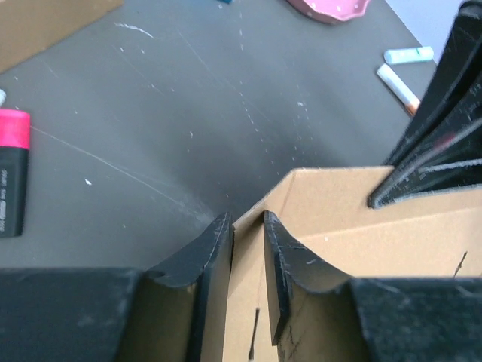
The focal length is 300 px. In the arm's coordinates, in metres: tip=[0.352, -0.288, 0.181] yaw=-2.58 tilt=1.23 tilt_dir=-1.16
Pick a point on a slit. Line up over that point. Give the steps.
Slit: at (257, 313)
Spot straight below the gripper: (241, 221)
Gap right in the picture ≈ 0.043 m
Gap up in the picture ≈ -0.053 m
Picture right, in the arm's axes = (cos(yaw), sin(yaw)) = (cos(-2.58), sin(-2.58)) = (-0.846, -0.533)
Picture up, in the arm's axes = (-sin(yaw), cos(yaw)) = (0.533, -0.846)
Move = gap right × picture right + gap up × picture up = 0.043 × (-0.846, -0.533) + (-0.053) × (0.533, -0.846) = (-0.065, 0.022) m
Goal = tip + move = (0.352, -0.288) + (-0.065, 0.022) = (0.287, -0.266) m
Length of the move = √((-0.065)² + 0.022²) = 0.069 m
Lined up before the move (within 0.02 m)? 0.069 ≥ 0.02, so no
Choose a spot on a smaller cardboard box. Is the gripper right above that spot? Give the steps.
Smaller cardboard box: at (32, 24)
Spot straight below the gripper: (241, 221)
Gap right in the picture ≈ -0.155 m
Gap up in the picture ≈ 0.180 m
Picture right, in the arm's axes = (cos(yaw), sin(yaw)) = (cos(-2.58), sin(-2.58)) = (-0.846, -0.533)
Picture up, in the arm's axes = (-sin(yaw), cos(yaw)) = (0.533, -0.846)
Move = gap right × picture right + gap up × picture up = -0.155 × (-0.846, -0.533) + 0.180 × (0.533, -0.846) = (0.227, -0.070) m
Goal = tip + move = (0.352, -0.288) + (0.227, -0.070) = (0.579, -0.358) m
Length of the move = √(0.227² + (-0.070)²) = 0.238 m
Lined up (within 0.02 m)? 0.238 ≥ 0.02, so no
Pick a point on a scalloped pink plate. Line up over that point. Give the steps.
Scalloped pink plate: at (330, 11)
Spot straight below the gripper: (241, 221)
Gap right in the picture ≈ 0.193 m
Gap up in the picture ≈ 0.364 m
Picture right, in the arm's axes = (cos(yaw), sin(yaw)) = (cos(-2.58), sin(-2.58)) = (-0.846, -0.533)
Picture up, in the arm's axes = (-sin(yaw), cos(yaw)) = (0.533, -0.846)
Move = gap right × picture right + gap up × picture up = 0.193 × (-0.846, -0.533) + 0.364 × (0.533, -0.846) = (0.031, -0.411) m
Goal = tip + move = (0.352, -0.288) + (0.031, -0.411) = (0.383, -0.699) m
Length of the move = √(0.031² + (-0.411)²) = 0.412 m
Lined up before the move (within 0.02 m)? 0.412 ≥ 0.02, so no
